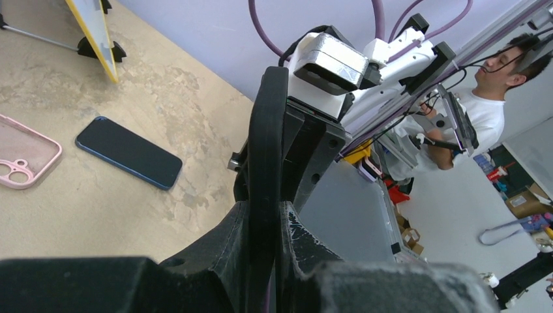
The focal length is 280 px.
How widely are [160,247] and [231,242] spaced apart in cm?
34.5

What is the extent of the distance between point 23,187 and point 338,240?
22.76 inches

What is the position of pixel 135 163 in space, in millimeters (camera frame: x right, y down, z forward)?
(-219, 7, 422)

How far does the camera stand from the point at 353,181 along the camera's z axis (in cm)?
91.4

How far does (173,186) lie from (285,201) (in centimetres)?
36.4

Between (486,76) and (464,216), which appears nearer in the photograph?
(486,76)

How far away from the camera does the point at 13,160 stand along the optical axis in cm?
32.2

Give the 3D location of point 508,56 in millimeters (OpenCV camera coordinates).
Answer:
(1051, -473, 1276)

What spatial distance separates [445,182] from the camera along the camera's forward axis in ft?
9.362

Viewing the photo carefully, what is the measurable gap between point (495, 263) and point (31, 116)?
297.7cm

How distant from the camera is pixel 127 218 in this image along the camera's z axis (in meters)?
0.375

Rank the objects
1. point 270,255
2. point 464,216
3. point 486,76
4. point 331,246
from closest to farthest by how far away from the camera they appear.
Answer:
point 270,255, point 331,246, point 486,76, point 464,216

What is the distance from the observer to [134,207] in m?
0.390

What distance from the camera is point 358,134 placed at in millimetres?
853

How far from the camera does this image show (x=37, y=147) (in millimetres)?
346

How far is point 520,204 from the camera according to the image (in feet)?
7.840

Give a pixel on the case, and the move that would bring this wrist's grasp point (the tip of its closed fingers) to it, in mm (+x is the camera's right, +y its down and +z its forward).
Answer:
[23, 146], offset (-304, -40, 189)

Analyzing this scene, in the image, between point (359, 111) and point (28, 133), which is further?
point (359, 111)
